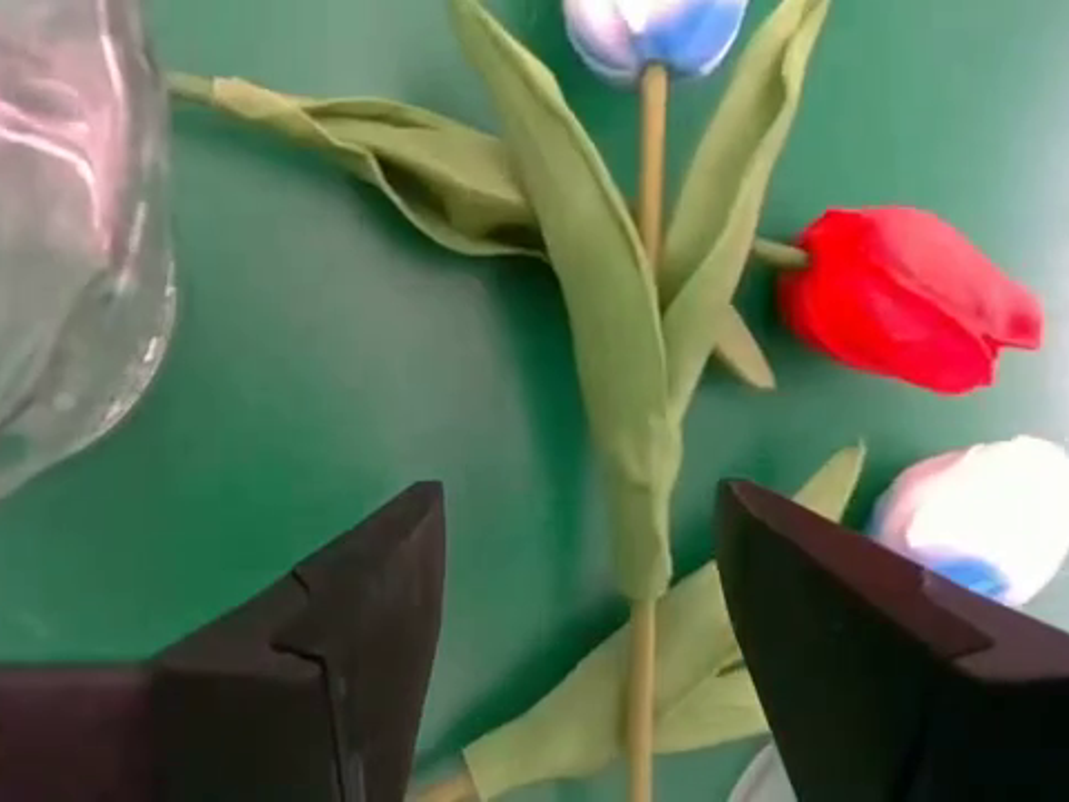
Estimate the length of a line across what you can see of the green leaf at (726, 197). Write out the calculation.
Real span ≈ 1.5 cm
Endpoints: (684, 183), (760, 208)
Span in pixels = √((760 − 684)² + (208 − 183)²) = 80 px
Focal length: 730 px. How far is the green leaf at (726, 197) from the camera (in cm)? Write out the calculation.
Distance from the camera = focal length × real span / span in pixels = 730 × 1.5 / 80 = 13.7 cm
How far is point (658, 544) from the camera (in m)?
0.135
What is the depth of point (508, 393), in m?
0.148
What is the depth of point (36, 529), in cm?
12.1
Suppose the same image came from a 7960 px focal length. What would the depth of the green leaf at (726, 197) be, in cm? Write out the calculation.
Distance from the camera = focal length × real span / span in pixels = 7960 × 1.5 / 80 = 149.2 cm
